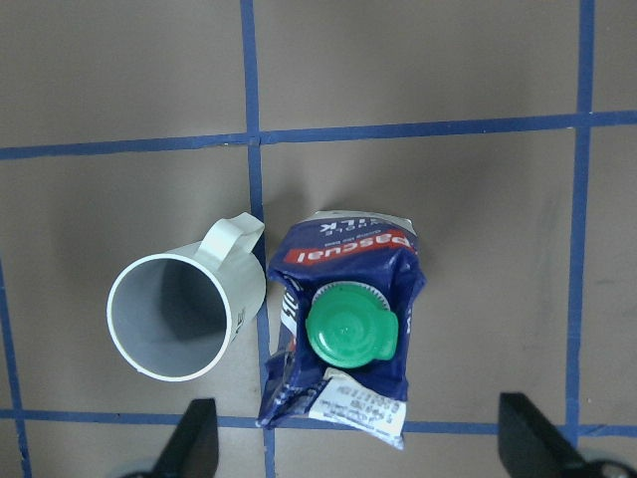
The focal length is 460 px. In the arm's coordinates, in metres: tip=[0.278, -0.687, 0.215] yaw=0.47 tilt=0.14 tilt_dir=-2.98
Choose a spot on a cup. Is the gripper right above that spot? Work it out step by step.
Cup: pixel (173, 315)
Where the gripper would land: (358, 382)
Error right in the image: about -0.153 m
Error up in the image: about -0.013 m, ignoring height (the point only appears above the landing spot because of the viewpoint)
Image right, in the arm's axes = (cos(yaw), sin(yaw)) = (cos(0.47), sin(0.47)) = (0.892, 0.453)
Image up, in the arm's axes = (-sin(yaw), cos(yaw)) = (-0.453, 0.892)
Move = error right * image right + error up * image up = -0.153 * (0.892, 0.453) + (-0.013) * (-0.453, 0.892) = (-0.131, -0.081) m
Target = tip + move = (0.278, -0.687) + (-0.131, -0.081) = (0.147, -0.768) m
Length of the move = sqrt((-0.131)^2 + (-0.081)^2) = 0.154 m
Lined up (within 0.02 m)? 0.154 >= 0.02, so no
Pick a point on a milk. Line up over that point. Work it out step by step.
Milk: pixel (342, 329)
Where the gripper would land: (358, 382)
Error right in the image: about -0.005 m
Error up in the image: about 0.023 m
Image right, in the arm's axes = (cos(yaw), sin(yaw)) = (cos(0.47), sin(0.47)) = (0.892, 0.453)
Image up, in the arm's axes = (-sin(yaw), cos(yaw)) = (-0.453, 0.892)
Move = error right * image right + error up * image up = -0.005 * (0.892, 0.453) + 0.023 * (-0.453, 0.892) = (-0.015, 0.018) m
Target = tip + move = (0.278, -0.687) + (-0.015, 0.018) = (0.263, -0.669) m
Length of the move = sqrt((-0.015)^2 + 0.018^2) = 0.023 m
Lined up before moving (within 0.02 m)? 0.023 >= 0.02, so no
